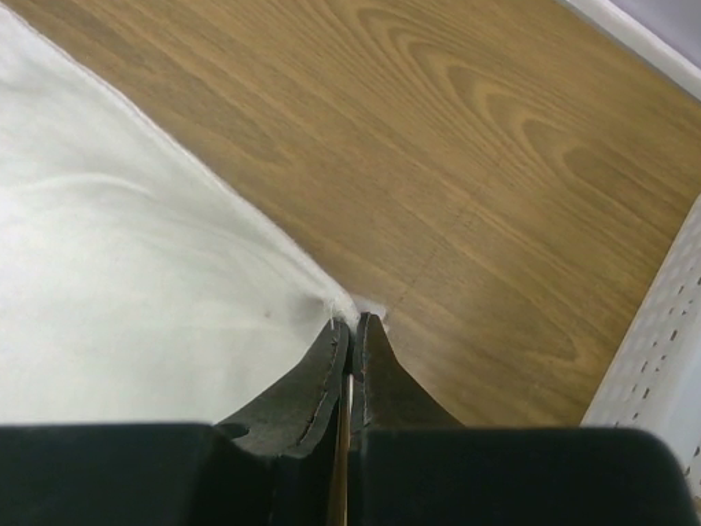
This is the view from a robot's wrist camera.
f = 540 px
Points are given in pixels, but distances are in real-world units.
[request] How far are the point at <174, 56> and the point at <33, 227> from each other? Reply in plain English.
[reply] distance from the point at <174, 56> to the point at <33, 227> is roughly 89 millimeters
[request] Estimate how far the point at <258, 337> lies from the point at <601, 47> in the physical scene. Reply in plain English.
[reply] As the crow flies, the point at <601, 47> to the point at <258, 337> is 205 millimeters.
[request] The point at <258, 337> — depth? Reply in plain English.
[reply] The depth of the point at <258, 337> is 219 millimeters.
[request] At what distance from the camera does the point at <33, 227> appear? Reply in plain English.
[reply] The point at <33, 227> appears at a camera distance of 216 millimeters.
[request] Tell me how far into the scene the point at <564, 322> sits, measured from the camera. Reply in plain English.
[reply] The point at <564, 322> is at a depth of 233 millimeters.
